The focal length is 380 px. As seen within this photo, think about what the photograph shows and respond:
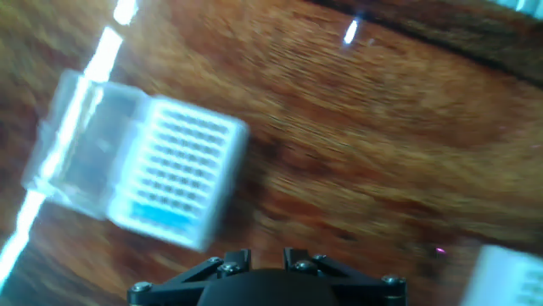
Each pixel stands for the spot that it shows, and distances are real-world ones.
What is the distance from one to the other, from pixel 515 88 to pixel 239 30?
0.280 m

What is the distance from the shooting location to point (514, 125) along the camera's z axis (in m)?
0.377

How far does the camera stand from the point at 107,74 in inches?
15.53

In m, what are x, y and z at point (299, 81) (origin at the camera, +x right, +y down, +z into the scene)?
(0.026, -0.069, 0.387)

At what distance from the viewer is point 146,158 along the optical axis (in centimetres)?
33.1

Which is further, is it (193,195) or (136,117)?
(136,117)

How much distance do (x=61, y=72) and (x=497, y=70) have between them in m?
0.440

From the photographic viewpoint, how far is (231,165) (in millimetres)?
338

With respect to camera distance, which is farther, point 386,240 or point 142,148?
point 386,240

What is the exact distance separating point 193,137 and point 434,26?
0.262m

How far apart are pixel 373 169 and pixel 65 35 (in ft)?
1.127

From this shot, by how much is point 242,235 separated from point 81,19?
0.911ft

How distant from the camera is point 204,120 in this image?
33.1 cm

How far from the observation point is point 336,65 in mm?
386

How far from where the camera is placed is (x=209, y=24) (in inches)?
15.50

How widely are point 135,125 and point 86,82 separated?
0.221 ft

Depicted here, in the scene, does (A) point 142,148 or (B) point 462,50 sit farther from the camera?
(B) point 462,50

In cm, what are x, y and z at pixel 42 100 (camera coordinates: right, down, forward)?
(-23.7, -5.0, 39.5)

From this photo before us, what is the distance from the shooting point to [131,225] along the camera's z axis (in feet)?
1.078

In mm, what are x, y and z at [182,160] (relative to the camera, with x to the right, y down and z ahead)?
(-79, 9, 330)

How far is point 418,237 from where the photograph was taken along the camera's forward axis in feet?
1.231
